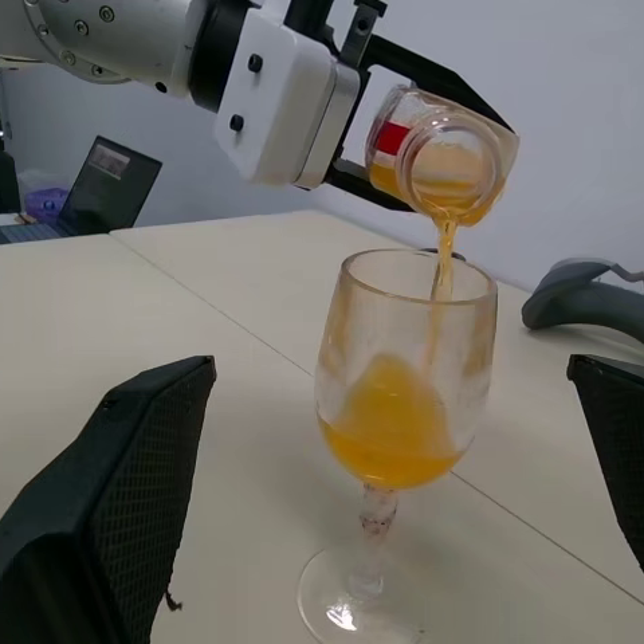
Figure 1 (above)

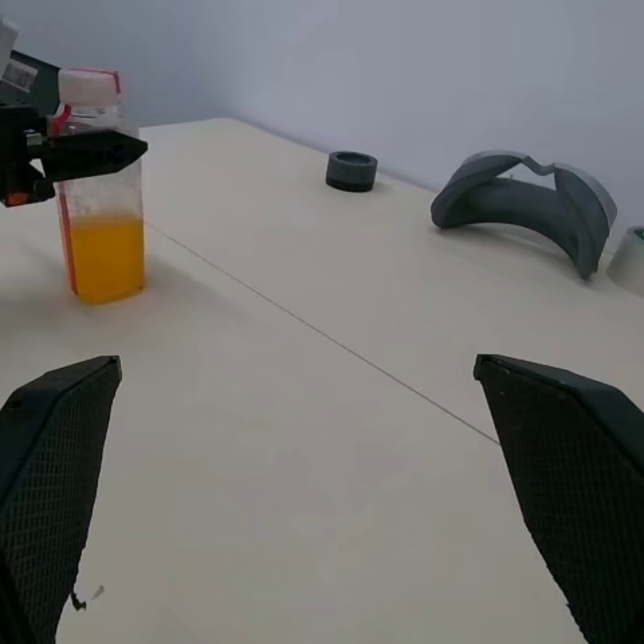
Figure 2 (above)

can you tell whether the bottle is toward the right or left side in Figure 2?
Left
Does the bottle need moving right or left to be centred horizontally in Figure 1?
Left
